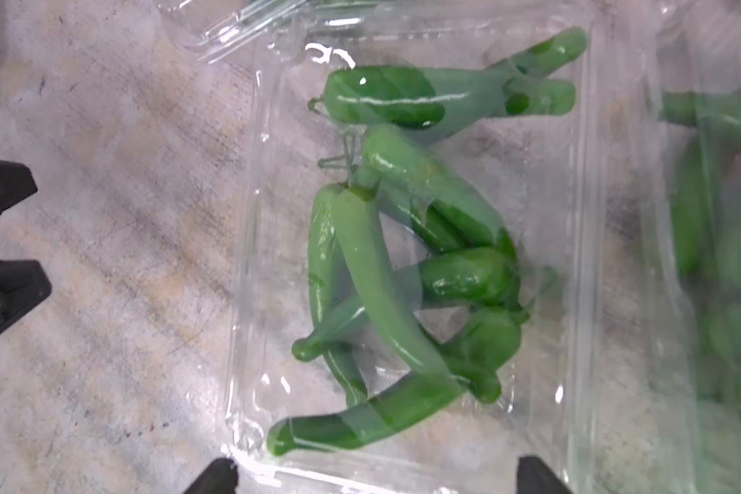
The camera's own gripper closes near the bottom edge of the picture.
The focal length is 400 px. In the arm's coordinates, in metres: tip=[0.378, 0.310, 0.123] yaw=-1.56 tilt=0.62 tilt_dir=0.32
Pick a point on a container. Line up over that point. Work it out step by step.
Container: at (446, 464)
Going straight down, the gripper lands at: (409, 425)
Offset right in the picture ≈ 0.011 m
Offset up in the picture ≈ -0.029 m
Picture right, in the arm's axes = (cos(yaw), sin(yaw)) = (cos(-1.56), sin(-1.56)) = (0.011, -1.000)
Picture up, in the arm's axes = (-sin(yaw), cos(yaw)) = (1.000, 0.011)
Move = offset right × picture right + offset up × picture up = 0.011 × (0.011, -1.000) + (-0.029) × (1.000, 0.011) = (-0.029, -0.011) m
New position = tip + move = (0.378, 0.310) + (-0.029, -0.011) = (0.349, 0.299) m
Length of the move = √((-0.029)² + (-0.011)²) = 0.031 m
Lined up before the move (within 0.02 m)? 0.031 ≥ 0.02, so no
